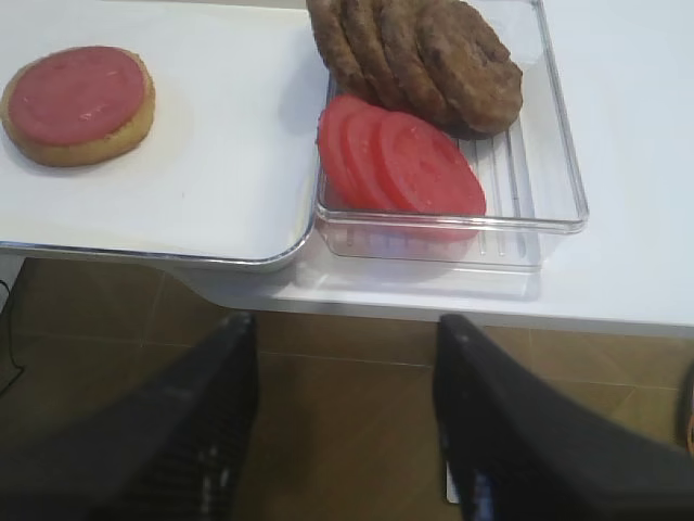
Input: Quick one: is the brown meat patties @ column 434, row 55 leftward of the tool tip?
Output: No
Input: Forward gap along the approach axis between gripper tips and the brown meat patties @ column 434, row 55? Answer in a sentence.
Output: Depth-wise, along the approach, the brown meat patties @ column 434, row 55 lies in front of the fingers by 214 millimeters.
